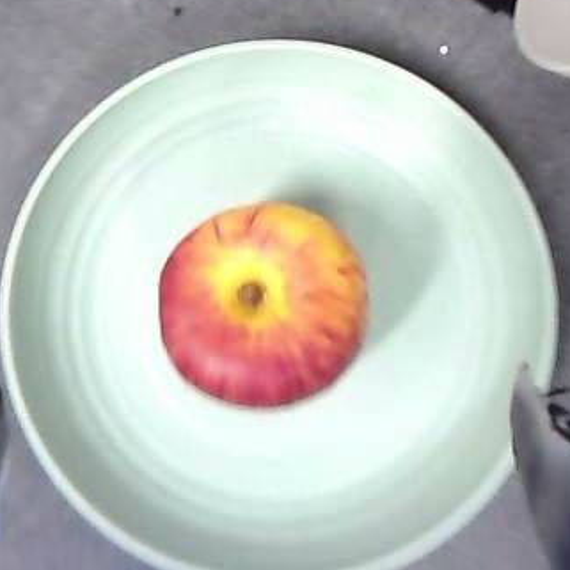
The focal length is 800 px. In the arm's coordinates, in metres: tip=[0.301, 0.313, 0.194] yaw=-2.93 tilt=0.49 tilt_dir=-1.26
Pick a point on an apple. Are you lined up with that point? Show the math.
Apple: pixel (265, 283)
Where the gripper would land: (280, 381)
Offset right in the image ~ -0.005 m
Offset up in the image ~ 0.031 m
Image right, in the arm's axes = (cos(yaw), sin(yaw)) = (cos(-2.93), sin(-2.93)) = (-0.978, -0.210)
Image up, in the arm's axes = (-sin(yaw), cos(yaw)) = (0.210, -0.978)
Move = offset right * image right + offset up * image up = -0.005 * (-0.978, -0.210) + 0.031 * (0.210, -0.978) = (0.011, -0.029) m
Target = tip + move = (0.301, 0.313) + (0.011, -0.029) = (0.312, 0.284) m
Length of the move = sqrt(0.011**2 + (-0.029)**2) = 0.031 m
Lined up (within 0.02 m)? 0.031 >= 0.02, so no
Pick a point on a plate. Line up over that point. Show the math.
Plate: pixel (320, 492)
Where the gripper would land: (280, 381)
Offset right in the image ~ 0.014 m
Offset up in the image ~ -0.044 m
Image right, in the arm's axes = (cos(yaw), sin(yaw)) = (cos(-2.93), sin(-2.93)) = (-0.978, -0.210)
Image up, in the arm's axes = (-sin(yaw), cos(yaw)) = (0.210, -0.978)
Move = offset right * image right + offset up * image up = 0.014 * (-0.978, -0.210) + (-0.044) * (0.210, -0.978) = (-0.023, 0.040) m
Target = tip + move = (0.301, 0.313) + (-0.023, 0.040) = (0.278, 0.353) m
Length of the move = sqrt((-0.023)**2 + 0.040**2) = 0.046 m
Already lined up (within 0.02 m)? 0.046 >= 0.02, so no
